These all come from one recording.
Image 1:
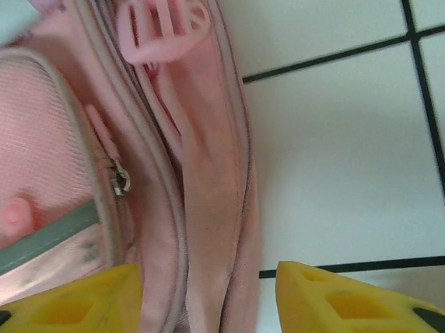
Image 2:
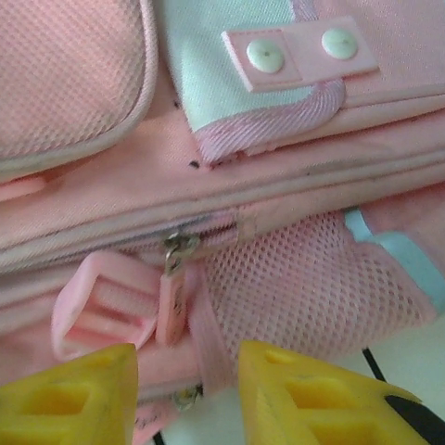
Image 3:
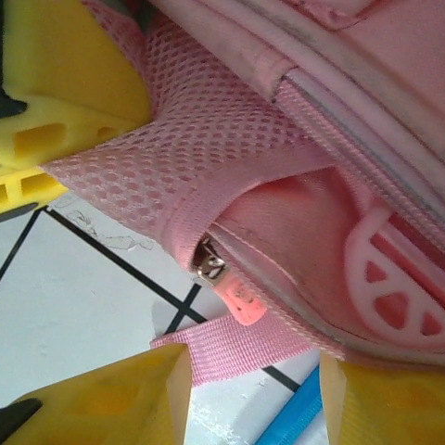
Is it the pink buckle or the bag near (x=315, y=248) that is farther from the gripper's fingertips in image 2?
The pink buckle.
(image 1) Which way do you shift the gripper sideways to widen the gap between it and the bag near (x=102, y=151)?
Right.
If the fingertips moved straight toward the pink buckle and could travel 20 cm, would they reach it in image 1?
Yep.
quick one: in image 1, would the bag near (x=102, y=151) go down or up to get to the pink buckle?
Up.
